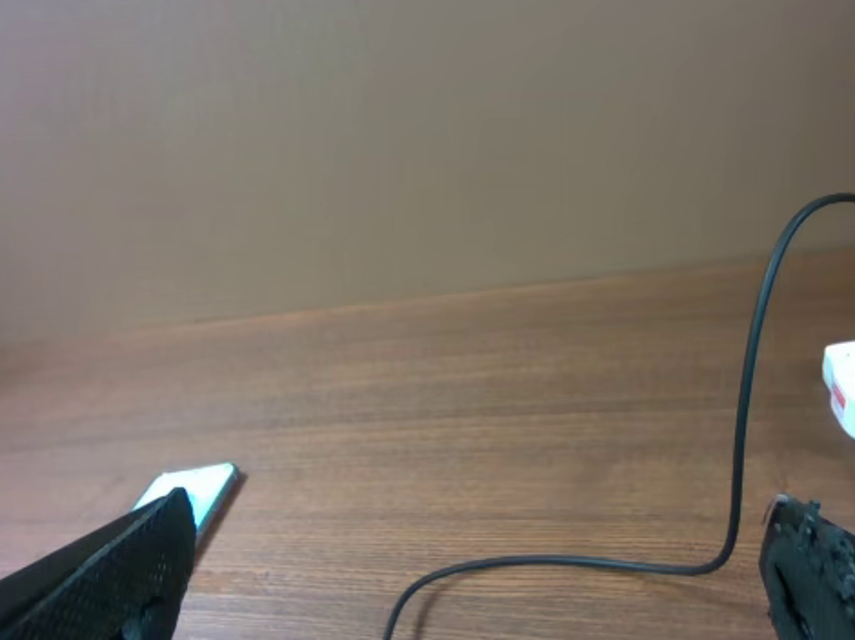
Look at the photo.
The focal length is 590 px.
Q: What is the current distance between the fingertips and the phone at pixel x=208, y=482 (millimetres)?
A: Distance from the claw tips to the phone at pixel x=208, y=482 is estimated at 389 mm.
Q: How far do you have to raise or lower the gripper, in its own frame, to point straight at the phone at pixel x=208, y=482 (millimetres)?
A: The gripper's vertical error to the phone at pixel x=208, y=482, expressed in its own frame, is 215 mm down.
